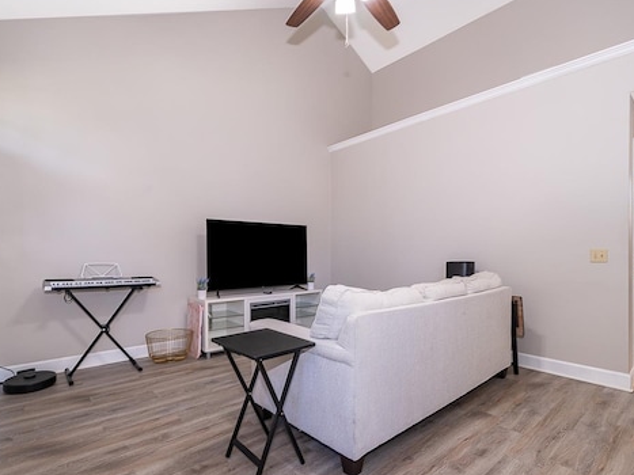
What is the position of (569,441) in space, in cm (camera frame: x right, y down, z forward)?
(147, 119, 207)

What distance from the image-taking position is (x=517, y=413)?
244 cm

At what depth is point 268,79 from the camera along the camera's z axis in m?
4.91

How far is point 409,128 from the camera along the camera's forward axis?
4.48m

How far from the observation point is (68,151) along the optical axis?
3.58 meters

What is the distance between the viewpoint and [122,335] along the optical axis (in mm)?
3772

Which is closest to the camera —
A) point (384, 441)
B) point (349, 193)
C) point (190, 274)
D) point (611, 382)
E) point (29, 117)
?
point (384, 441)

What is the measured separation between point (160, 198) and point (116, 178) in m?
0.45

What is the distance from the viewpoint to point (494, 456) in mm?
1930

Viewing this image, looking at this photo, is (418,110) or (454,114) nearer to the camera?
(454,114)

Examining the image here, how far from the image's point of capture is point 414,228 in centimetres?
444

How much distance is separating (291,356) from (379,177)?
324cm

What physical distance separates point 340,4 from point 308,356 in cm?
262

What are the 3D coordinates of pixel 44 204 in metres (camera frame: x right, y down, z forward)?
(-2.45, -0.29, 3.45)

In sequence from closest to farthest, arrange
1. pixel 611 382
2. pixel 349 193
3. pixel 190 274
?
pixel 611 382
pixel 190 274
pixel 349 193

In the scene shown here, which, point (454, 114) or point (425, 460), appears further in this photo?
point (454, 114)

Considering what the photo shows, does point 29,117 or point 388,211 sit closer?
point 29,117

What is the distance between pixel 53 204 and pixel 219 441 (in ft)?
8.91

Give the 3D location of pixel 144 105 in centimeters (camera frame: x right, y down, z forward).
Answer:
(-177, -135, 399)

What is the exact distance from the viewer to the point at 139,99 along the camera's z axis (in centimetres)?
396

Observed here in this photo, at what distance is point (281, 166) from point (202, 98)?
4.02 ft

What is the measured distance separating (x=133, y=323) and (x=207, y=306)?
76cm

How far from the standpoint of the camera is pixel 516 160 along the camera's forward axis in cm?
350
